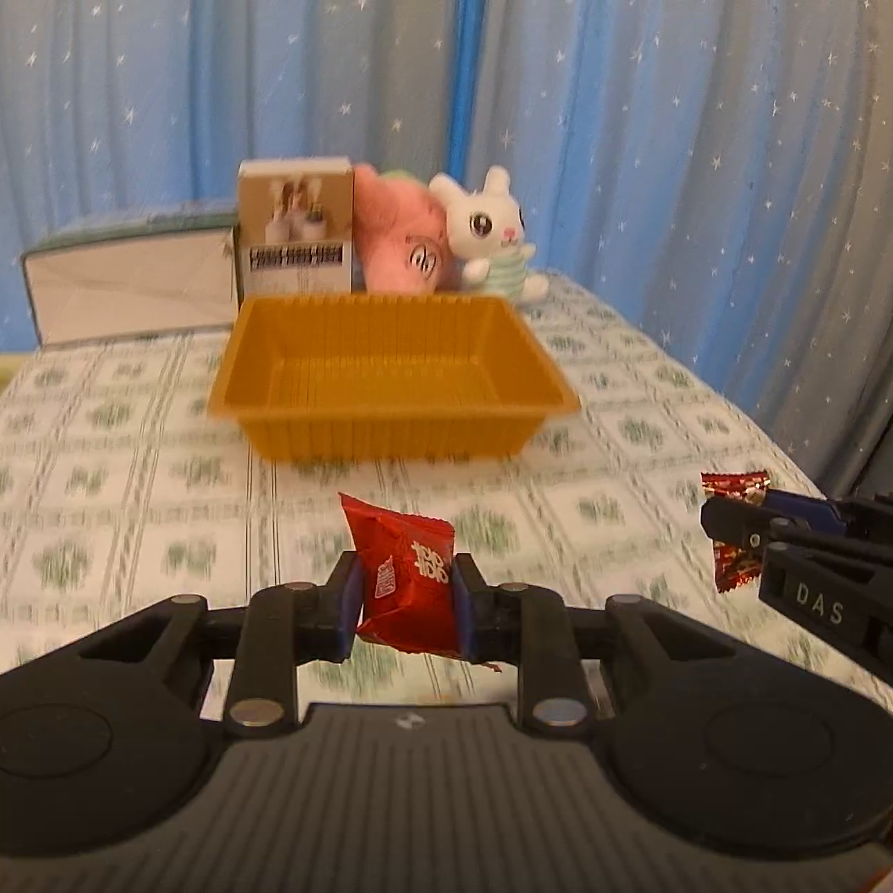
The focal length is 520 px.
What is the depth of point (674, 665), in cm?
6.6
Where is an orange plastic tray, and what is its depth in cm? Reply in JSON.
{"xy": [331, 376], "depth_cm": 51.1}
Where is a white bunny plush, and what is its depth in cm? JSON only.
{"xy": [485, 229], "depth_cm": 59.2}
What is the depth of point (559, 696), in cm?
6.4
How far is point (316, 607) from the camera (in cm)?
9.7
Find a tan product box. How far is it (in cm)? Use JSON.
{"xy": [292, 204], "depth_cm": 54.4}
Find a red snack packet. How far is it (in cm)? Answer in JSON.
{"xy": [405, 552], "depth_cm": 14.3}
